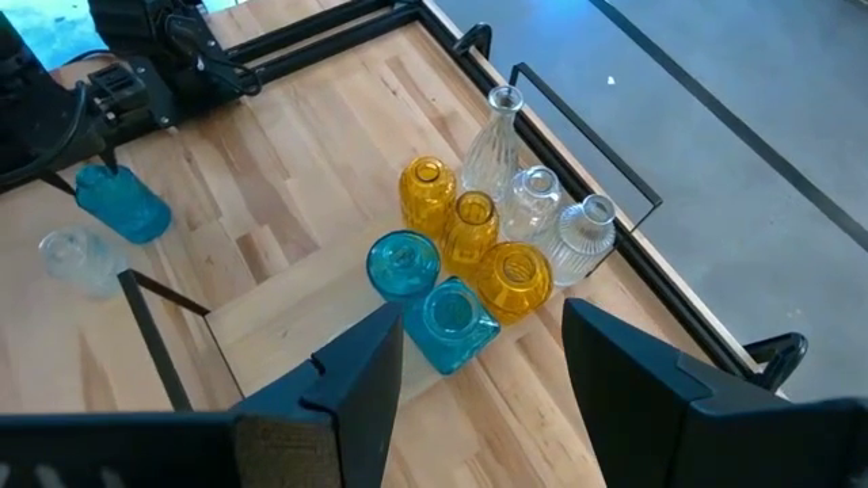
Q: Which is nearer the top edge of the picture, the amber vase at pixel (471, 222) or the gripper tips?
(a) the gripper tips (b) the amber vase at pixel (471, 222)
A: (b)
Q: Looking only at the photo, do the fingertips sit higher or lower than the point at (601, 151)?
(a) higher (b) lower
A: (b)
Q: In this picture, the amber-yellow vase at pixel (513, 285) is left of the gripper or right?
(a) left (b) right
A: (b)
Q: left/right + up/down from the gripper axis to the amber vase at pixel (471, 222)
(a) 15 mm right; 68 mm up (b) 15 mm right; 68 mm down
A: (b)
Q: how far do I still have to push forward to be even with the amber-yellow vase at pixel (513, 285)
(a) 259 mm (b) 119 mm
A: (a)
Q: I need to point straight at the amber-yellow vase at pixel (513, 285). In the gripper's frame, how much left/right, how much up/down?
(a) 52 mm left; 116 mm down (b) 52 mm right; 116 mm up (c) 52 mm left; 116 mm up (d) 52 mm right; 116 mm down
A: (d)
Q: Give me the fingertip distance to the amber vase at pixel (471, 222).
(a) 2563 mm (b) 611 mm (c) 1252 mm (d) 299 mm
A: (d)
